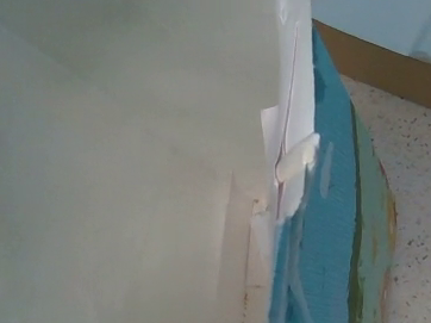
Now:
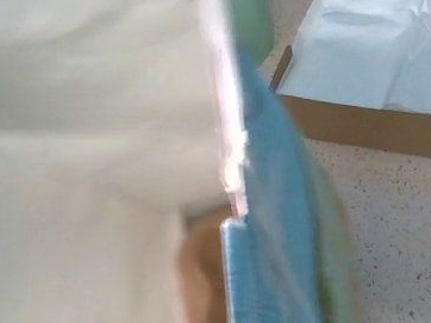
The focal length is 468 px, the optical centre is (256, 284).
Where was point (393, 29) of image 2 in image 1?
out of view
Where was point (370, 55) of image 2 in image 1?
out of view
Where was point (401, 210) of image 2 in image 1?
[406, 168]
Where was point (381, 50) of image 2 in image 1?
out of view
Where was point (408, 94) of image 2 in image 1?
out of view
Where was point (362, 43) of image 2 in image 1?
out of view
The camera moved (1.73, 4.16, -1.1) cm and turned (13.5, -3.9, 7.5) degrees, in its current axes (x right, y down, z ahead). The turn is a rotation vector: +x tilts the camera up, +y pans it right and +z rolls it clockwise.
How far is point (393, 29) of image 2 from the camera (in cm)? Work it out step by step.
Match in image 1: out of view, so can't triangulate
Estimated depth ≈ 41.1 cm
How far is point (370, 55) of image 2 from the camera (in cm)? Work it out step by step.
Match in image 1: out of view, so can't triangulate
Estimated depth ≈ 40.7 cm
